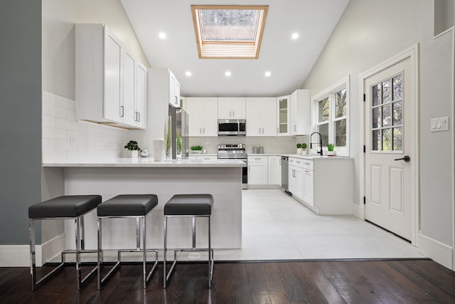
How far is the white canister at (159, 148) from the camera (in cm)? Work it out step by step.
Endpoints: (159, 138), (158, 161)
Physical size ≈ 24.6 cm
Apparent size = √((159 − 158)² + (161 − 138)²) = 23 px
Focal length ≈ 250 px
Depth = focal length × physical size / apparent size = 250 × 24.6 / 23 = 267.4 cm
